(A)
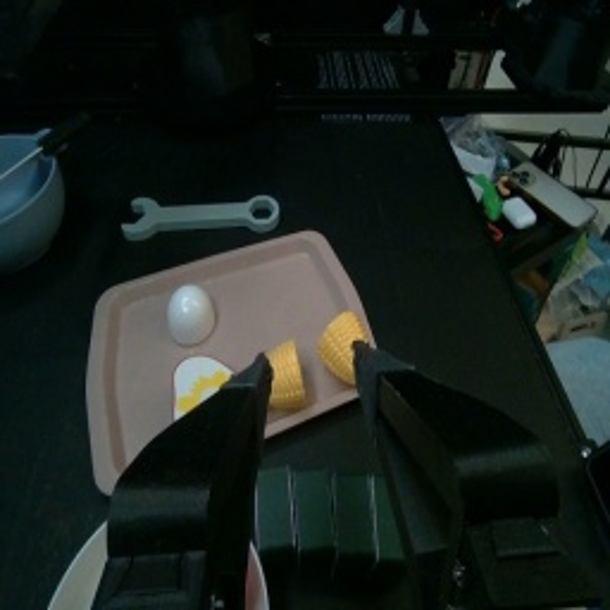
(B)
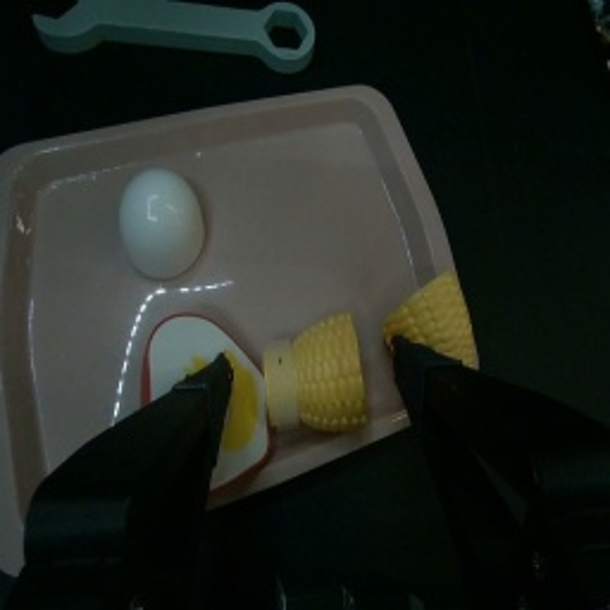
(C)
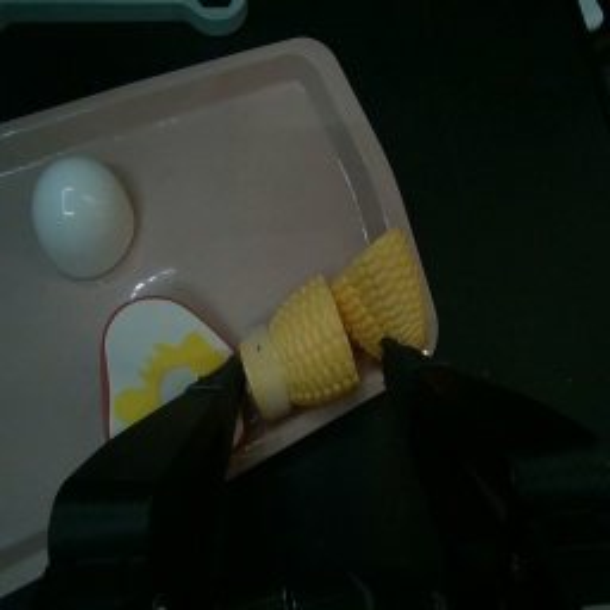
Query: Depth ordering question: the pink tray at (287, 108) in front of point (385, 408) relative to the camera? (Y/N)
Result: N.
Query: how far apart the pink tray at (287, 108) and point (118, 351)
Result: Roughly 5.1 in.
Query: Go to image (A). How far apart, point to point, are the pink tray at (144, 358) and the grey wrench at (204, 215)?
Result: Roughly 5.4 in.
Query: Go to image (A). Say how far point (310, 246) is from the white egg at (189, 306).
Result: Roughly 5.1 in.
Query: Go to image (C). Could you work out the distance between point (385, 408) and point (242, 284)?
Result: Roughly 3.1 in.
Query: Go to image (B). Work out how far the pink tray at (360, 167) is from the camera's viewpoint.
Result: Roughly 8.6 in.
